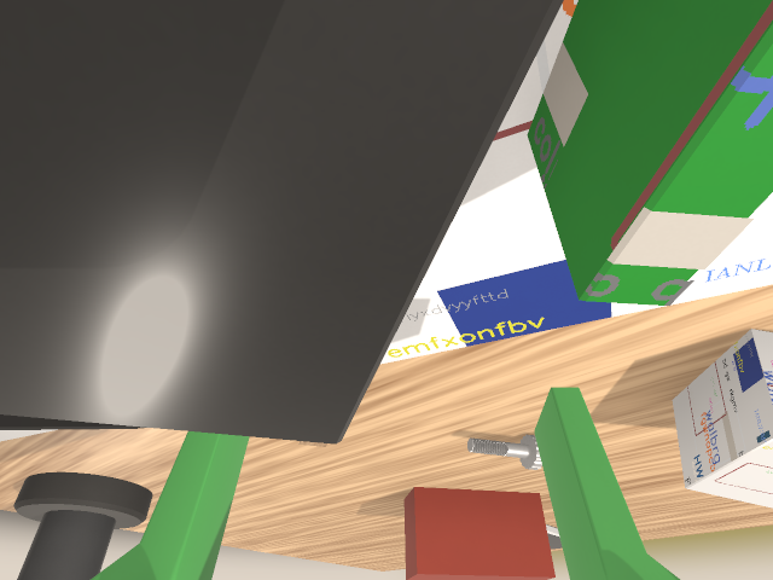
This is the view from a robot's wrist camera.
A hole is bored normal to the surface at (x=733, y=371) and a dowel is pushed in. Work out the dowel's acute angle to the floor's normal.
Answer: 77 deg
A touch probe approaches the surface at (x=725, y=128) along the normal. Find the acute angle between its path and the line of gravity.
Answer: 0 deg
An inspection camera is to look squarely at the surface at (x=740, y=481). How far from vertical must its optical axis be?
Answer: 13 deg
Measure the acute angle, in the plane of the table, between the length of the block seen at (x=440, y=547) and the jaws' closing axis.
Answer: 11 deg
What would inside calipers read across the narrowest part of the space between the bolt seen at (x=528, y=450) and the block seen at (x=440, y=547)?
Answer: 10.7 cm
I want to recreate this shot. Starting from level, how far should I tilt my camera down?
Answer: 38 deg
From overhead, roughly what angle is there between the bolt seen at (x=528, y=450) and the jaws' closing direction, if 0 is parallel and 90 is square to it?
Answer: 18 deg
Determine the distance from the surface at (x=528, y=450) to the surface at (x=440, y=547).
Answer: 12.7 cm
